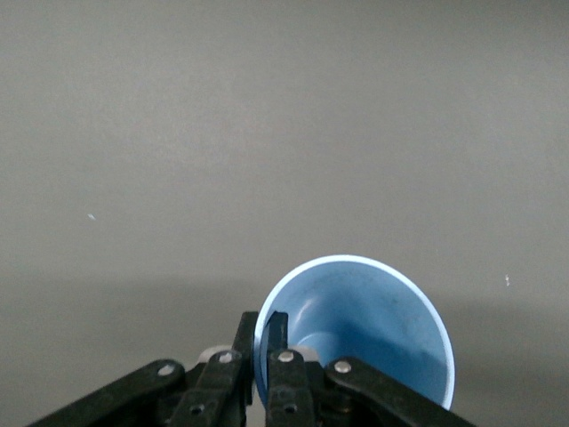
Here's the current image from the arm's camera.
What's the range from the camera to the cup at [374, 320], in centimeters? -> 18.5 centimeters
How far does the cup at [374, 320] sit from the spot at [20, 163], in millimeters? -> 434 millimeters
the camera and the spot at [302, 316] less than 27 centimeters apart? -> yes
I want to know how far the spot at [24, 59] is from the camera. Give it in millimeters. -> 394 millimeters
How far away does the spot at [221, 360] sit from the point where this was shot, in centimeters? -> 11.8 centimeters
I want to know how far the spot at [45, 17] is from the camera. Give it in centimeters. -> 38.9 centimeters
